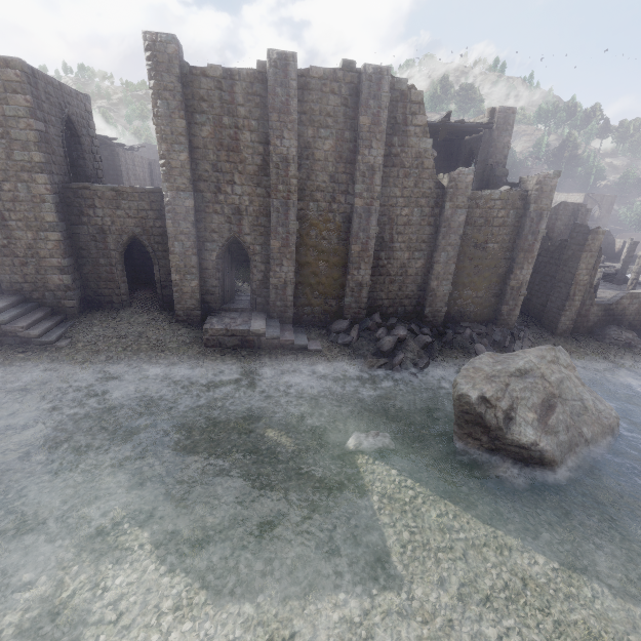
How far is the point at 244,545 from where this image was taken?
8601mm

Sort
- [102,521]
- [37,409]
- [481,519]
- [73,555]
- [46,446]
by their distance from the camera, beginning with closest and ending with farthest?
1. [73,555]
2. [102,521]
3. [481,519]
4. [46,446]
5. [37,409]

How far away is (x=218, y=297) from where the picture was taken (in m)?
18.1

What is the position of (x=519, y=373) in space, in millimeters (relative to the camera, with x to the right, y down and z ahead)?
(7808, 2092, 12809)

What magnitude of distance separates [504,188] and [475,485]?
51.3 feet

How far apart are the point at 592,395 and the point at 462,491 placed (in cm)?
889

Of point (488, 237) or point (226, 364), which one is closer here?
point (226, 364)

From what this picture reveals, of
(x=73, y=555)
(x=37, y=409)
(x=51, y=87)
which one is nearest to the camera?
(x=73, y=555)

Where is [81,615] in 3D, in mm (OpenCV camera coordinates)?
(-5010, 6194, 6914)

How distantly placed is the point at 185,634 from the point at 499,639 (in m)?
6.78

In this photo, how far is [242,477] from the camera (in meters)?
10.5

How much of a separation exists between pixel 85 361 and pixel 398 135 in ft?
59.3

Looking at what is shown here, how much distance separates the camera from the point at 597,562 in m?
9.04

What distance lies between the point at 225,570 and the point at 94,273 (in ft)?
52.3

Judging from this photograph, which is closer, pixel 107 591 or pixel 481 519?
pixel 107 591

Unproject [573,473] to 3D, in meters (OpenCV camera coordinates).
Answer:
(9.35, 5.64, 12.03)

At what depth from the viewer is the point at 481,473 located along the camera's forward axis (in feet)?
38.0

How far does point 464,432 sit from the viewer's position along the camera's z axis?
471 inches

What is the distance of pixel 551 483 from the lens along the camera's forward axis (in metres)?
11.6

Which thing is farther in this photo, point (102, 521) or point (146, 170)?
point (146, 170)

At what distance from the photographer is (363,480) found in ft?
35.7

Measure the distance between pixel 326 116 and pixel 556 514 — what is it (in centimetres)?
1819

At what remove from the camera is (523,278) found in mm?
19765
